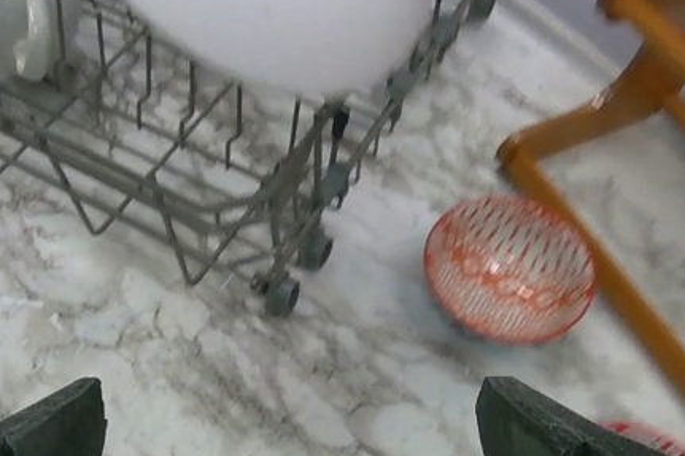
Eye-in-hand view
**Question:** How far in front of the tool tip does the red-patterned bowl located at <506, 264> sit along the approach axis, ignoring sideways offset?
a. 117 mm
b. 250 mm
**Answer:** b.

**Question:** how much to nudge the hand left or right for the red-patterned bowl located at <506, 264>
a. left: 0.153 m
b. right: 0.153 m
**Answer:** b.

